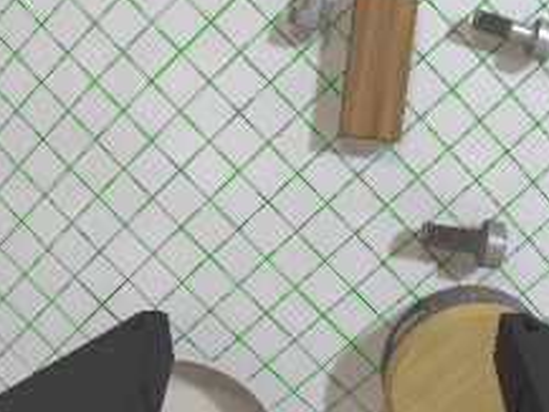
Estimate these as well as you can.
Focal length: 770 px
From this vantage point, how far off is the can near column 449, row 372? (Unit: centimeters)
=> Close to 33.6cm.
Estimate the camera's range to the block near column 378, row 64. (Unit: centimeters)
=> Looks like 32.8cm.
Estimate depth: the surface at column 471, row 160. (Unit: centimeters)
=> 34.9cm.
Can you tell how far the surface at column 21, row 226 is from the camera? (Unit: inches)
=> Its depth is about 14.8in.
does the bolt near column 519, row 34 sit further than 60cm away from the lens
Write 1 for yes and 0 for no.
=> 0
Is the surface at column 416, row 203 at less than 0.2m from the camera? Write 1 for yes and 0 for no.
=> 0
